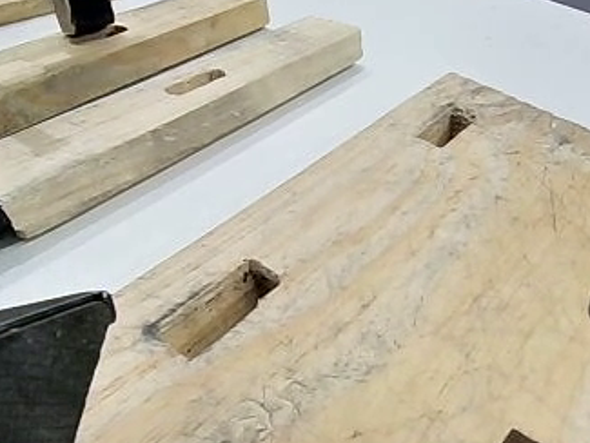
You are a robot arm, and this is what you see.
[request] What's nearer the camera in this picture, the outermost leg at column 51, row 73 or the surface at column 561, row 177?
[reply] surface at column 561, row 177
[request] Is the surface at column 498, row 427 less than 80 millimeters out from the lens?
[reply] no
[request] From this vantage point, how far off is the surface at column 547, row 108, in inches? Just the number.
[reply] 12.2
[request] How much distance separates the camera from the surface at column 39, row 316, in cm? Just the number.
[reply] 8.1
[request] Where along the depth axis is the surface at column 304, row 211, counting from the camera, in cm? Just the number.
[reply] 18.9
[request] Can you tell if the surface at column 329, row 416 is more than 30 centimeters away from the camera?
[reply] no
